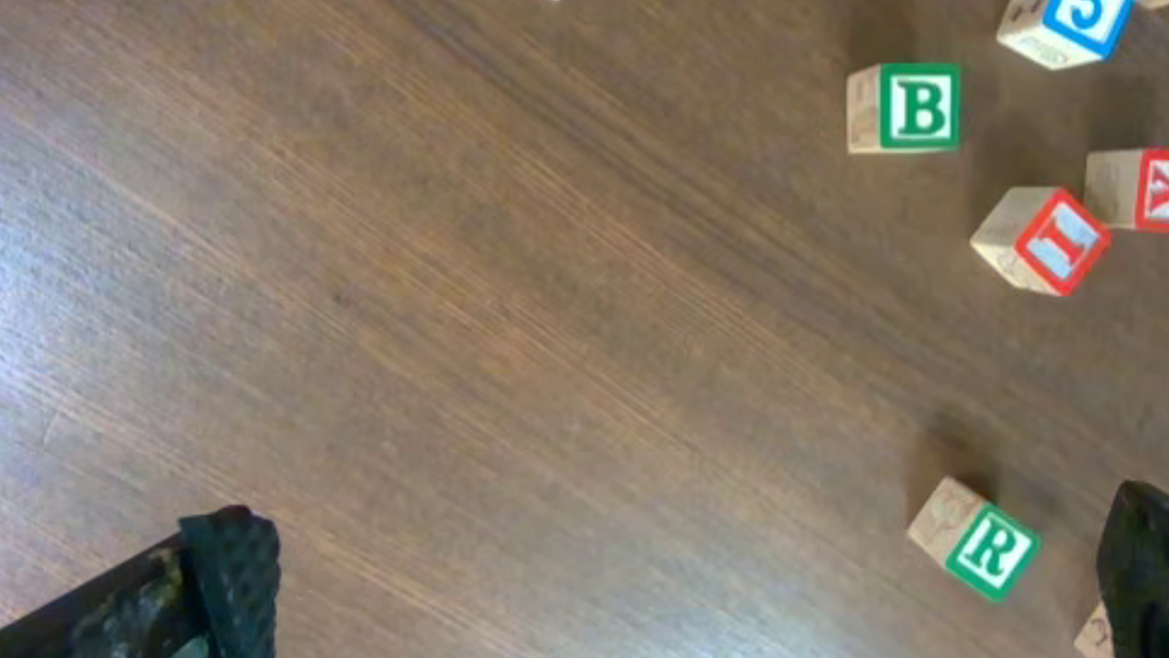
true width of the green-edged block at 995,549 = 28 mm
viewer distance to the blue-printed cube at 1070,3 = 283 mm
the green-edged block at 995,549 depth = 299 mm
